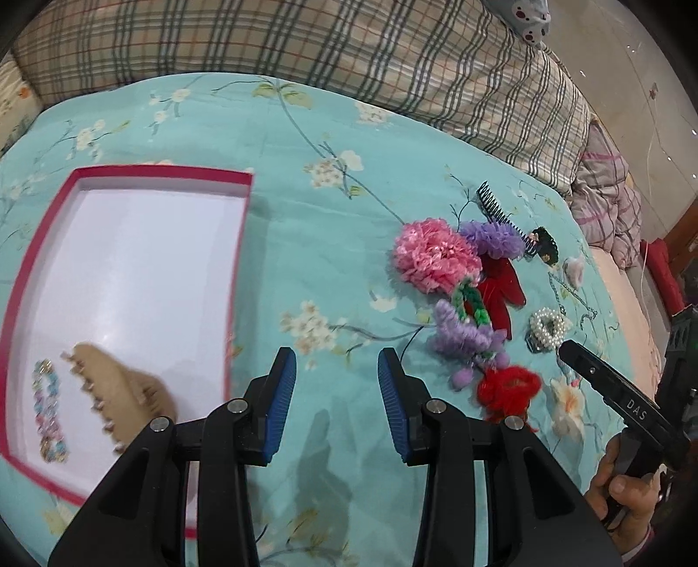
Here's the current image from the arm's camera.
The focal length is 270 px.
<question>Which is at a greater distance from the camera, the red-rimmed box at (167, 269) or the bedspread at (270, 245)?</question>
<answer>The bedspread</answer>
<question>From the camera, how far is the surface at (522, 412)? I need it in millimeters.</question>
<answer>180 millimeters</answer>
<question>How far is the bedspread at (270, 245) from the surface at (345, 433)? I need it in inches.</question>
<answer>6.6 inches</answer>
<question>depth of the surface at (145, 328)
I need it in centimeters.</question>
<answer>16.1 centimeters</answer>
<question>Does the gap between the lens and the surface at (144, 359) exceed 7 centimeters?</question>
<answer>Yes</answer>
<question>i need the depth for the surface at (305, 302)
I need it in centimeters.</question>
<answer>21.9 centimeters</answer>
